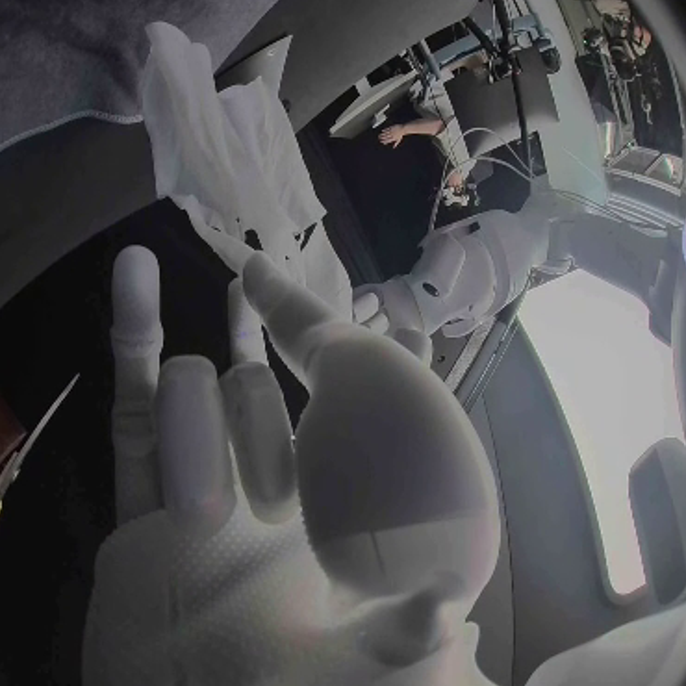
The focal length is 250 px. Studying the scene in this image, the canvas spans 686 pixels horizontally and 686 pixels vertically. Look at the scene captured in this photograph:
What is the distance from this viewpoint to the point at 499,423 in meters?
1.50

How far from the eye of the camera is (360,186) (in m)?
2.35

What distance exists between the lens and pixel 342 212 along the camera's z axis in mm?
2076

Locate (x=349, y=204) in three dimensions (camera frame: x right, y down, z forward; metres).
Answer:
(0.087, -1.080, 2.320)

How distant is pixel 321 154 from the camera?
2.00 m

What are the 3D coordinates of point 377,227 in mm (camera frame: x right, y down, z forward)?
(379, -974, 2540)

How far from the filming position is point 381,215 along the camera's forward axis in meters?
2.50

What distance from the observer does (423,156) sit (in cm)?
221.4

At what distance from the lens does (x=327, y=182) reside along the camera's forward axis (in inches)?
76.80

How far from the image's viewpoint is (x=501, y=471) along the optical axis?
4.293 feet

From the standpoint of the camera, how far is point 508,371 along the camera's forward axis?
1.68m

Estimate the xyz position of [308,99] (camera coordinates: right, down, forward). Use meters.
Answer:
(-0.053, -0.393, 0.411)
